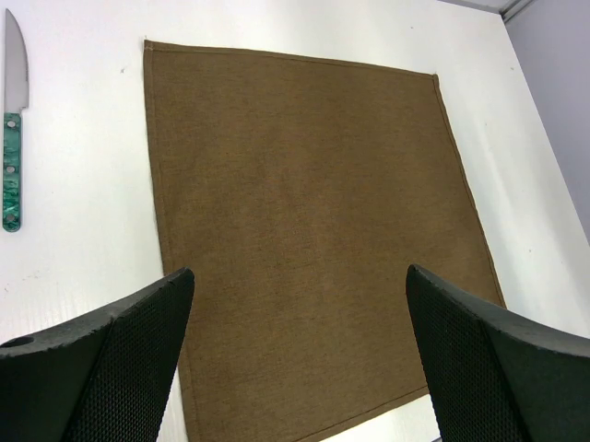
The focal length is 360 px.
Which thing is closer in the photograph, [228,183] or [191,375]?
[191,375]

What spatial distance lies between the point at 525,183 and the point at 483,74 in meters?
0.226

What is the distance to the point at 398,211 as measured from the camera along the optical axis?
51.3 cm

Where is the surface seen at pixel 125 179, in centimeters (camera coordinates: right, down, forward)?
(-18.2, -4.5, 37.4)

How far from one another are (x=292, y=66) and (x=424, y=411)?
485 millimetres

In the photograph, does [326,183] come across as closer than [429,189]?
Yes

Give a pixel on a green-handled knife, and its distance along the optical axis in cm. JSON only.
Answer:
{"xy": [14, 121], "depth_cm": 34.5}

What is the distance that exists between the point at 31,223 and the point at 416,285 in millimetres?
352

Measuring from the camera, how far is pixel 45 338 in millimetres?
74

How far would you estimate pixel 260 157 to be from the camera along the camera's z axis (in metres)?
0.445

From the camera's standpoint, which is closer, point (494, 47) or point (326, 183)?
point (326, 183)

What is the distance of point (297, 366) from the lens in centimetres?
39.5

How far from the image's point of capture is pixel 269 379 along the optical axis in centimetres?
37.8

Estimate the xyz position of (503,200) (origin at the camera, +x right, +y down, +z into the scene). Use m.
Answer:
(0.350, -0.039, 0.618)

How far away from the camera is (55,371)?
6.7cm

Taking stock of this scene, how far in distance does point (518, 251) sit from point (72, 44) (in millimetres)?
691

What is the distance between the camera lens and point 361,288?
455mm

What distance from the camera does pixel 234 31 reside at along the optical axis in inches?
18.85
